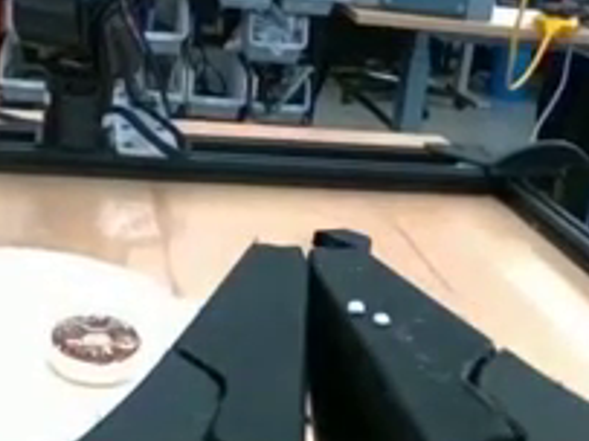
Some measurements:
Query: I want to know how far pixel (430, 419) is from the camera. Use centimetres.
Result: Maybe 6.5 centimetres.
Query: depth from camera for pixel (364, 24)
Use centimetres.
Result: Somewhere near 220.5 centimetres.
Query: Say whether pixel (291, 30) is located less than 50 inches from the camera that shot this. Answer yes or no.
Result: No
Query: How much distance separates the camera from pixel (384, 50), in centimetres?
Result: Pixel (384, 50) sits about 254.0 centimetres away.
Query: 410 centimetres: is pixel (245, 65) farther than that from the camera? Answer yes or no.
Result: No
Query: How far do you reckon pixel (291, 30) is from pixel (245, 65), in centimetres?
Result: Straight line: 14.0 centimetres.
